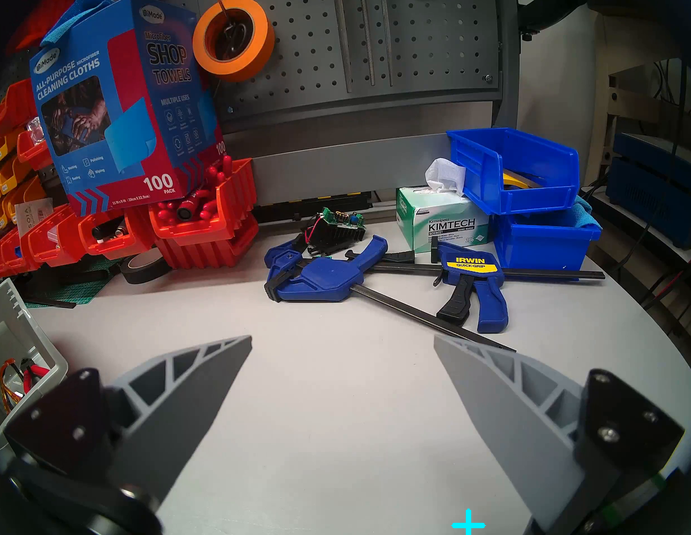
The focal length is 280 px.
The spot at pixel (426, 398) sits 0.227 m from the camera.
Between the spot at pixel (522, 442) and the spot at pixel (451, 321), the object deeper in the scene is the spot at pixel (451, 321).
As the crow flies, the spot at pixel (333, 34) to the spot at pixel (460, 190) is 0.299 m.
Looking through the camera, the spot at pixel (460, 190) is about 0.385 m away.
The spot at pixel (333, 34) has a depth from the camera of 0.360 m.
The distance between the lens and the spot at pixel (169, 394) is 0.063 m.
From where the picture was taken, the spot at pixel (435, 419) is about 0.210 m away.
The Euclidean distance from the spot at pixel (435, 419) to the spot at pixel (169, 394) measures 0.209 m.
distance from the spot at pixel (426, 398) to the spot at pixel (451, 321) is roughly 0.091 m
